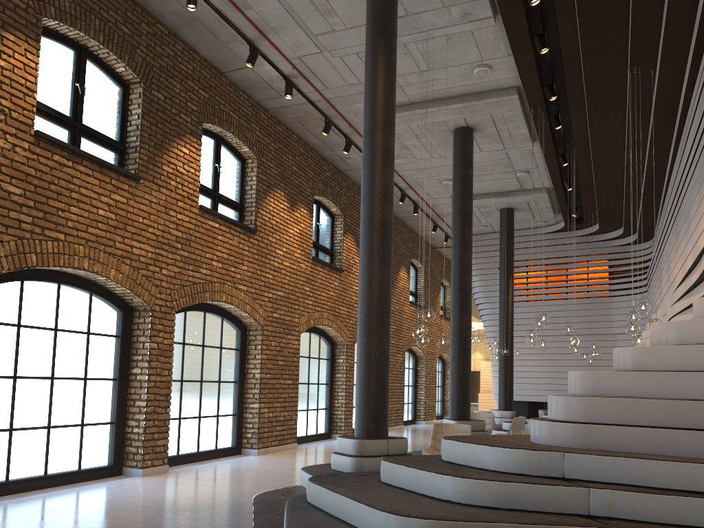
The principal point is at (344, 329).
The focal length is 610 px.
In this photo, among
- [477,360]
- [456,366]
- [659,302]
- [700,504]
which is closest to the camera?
[700,504]

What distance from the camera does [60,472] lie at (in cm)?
717

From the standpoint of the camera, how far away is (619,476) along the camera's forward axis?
12.0 feet

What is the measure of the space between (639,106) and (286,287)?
6.55 m

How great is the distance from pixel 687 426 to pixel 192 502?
472 cm

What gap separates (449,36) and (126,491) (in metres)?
7.27

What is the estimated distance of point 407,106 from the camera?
10515 millimetres

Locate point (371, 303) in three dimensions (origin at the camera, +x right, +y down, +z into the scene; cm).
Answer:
(29, -29, 667)

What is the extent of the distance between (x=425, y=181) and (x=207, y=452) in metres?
8.39

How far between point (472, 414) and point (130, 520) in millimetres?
8666

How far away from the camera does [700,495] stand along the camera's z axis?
3.43 meters

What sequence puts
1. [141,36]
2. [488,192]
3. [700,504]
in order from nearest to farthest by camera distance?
[700,504]
[141,36]
[488,192]

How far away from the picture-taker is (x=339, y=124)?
1140 cm

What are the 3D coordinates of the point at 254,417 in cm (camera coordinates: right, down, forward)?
(-159, 154, 1061)

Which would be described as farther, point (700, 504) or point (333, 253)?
point (333, 253)

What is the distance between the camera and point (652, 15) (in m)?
6.93

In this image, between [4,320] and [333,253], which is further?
[333,253]

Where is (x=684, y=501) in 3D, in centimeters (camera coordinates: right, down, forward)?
(190, 96, 340)

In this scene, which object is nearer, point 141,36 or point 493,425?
point 141,36

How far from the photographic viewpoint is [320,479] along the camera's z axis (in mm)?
4706

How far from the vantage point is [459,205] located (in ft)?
35.8

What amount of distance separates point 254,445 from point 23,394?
177 inches

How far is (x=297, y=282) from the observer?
11904 millimetres
